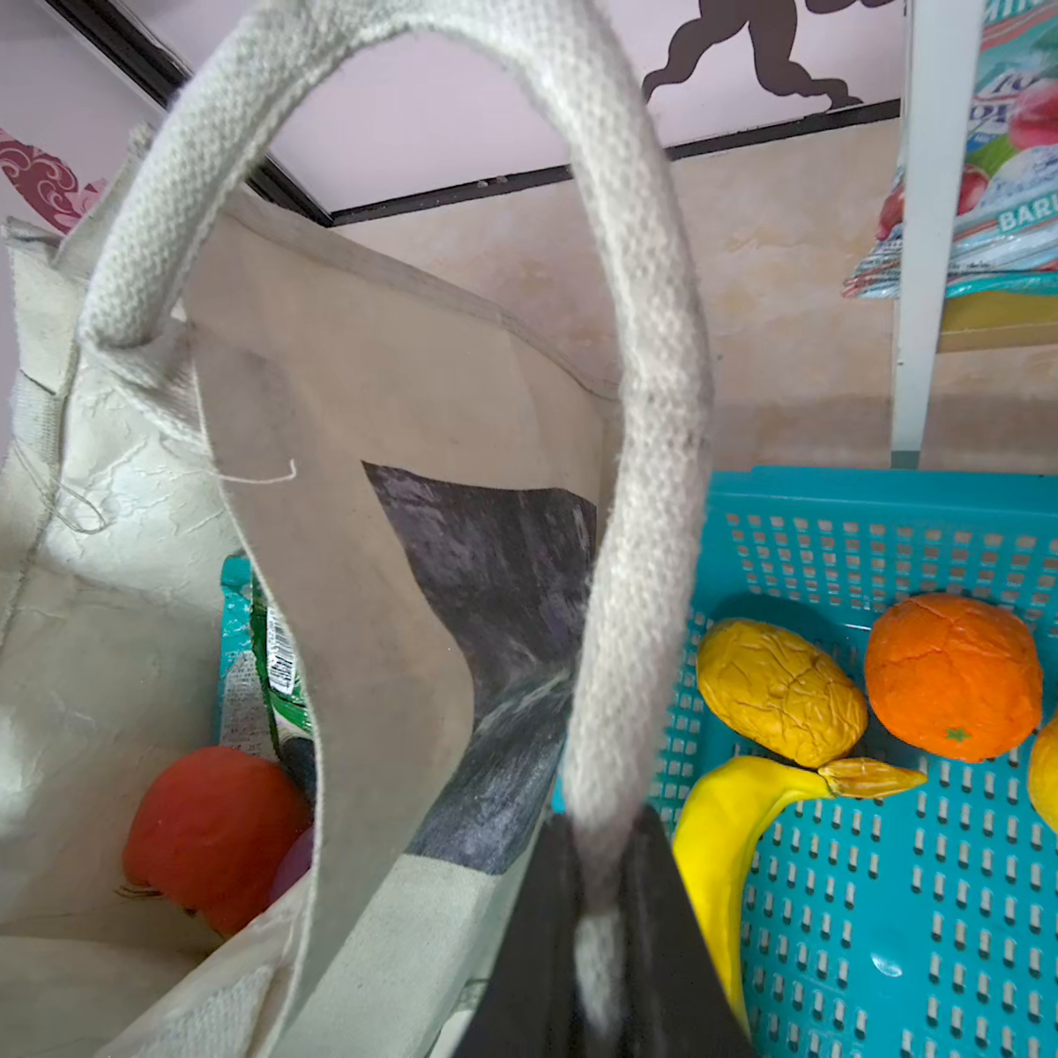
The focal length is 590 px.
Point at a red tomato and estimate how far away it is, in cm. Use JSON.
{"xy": [207, 833], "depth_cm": 28.2}
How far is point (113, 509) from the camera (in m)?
0.261
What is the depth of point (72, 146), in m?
0.567
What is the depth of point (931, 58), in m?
0.117
